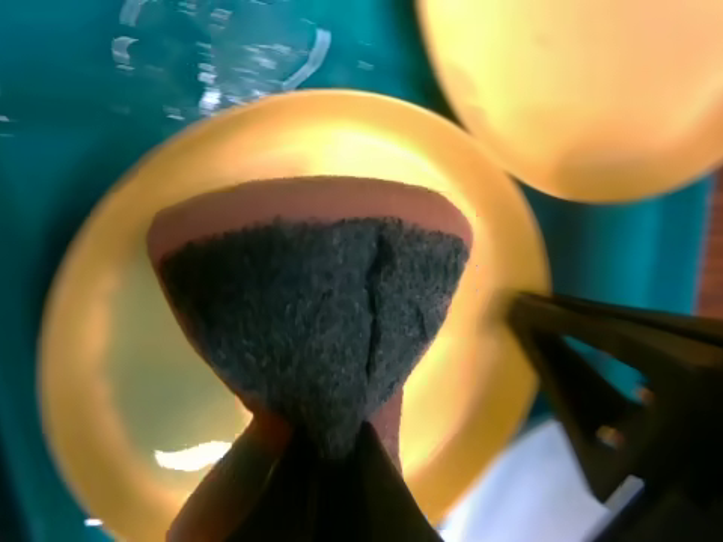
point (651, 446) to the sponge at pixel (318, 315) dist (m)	0.131
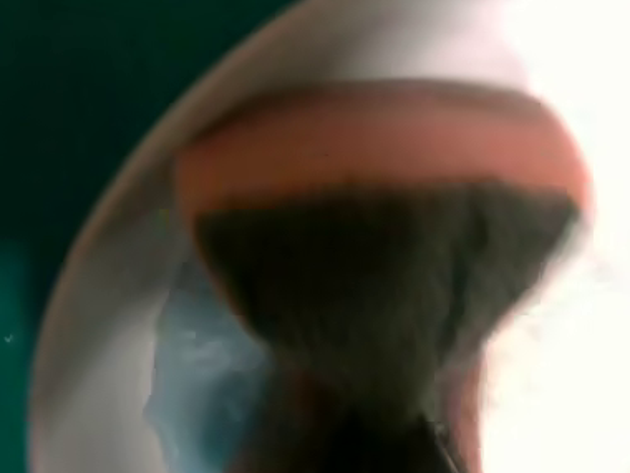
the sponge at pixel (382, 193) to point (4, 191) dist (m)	0.058
